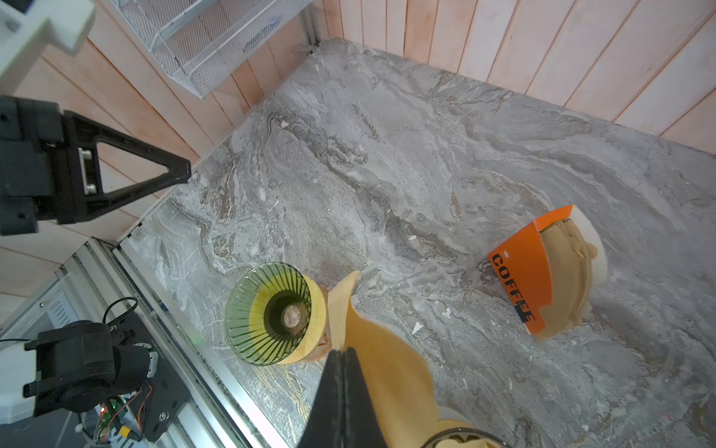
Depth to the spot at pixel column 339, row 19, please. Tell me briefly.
The spot at pixel column 339, row 19 sits 65.7 cm from the camera.
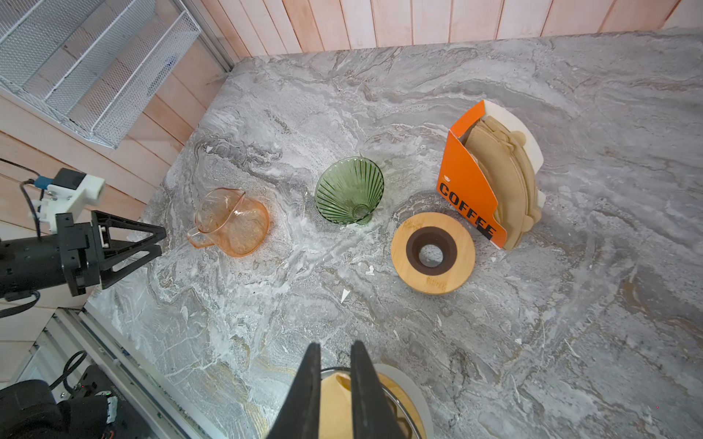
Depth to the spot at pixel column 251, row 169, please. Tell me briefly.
The spot at pixel column 251, row 169 sits 52.3 cm from the camera.
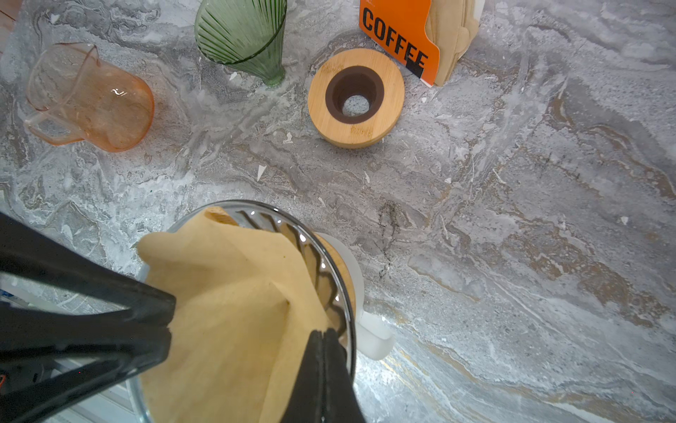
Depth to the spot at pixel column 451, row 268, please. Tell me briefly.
The spot at pixel column 451, row 268 sits 22.6 cm from the camera.
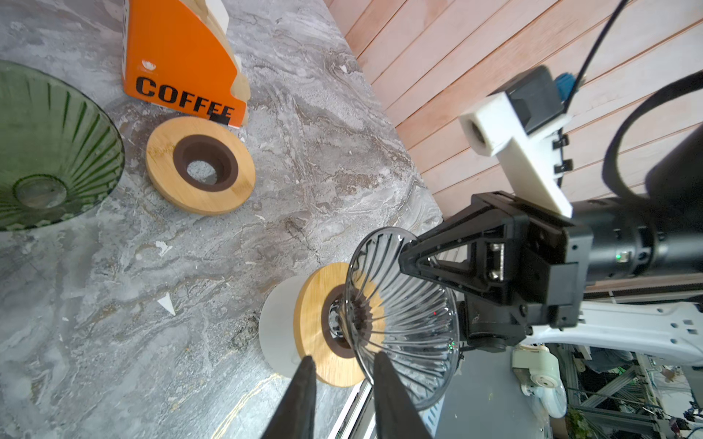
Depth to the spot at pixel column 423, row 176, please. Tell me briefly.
The spot at pixel column 423, row 176 sits 68.3 cm from the camera.
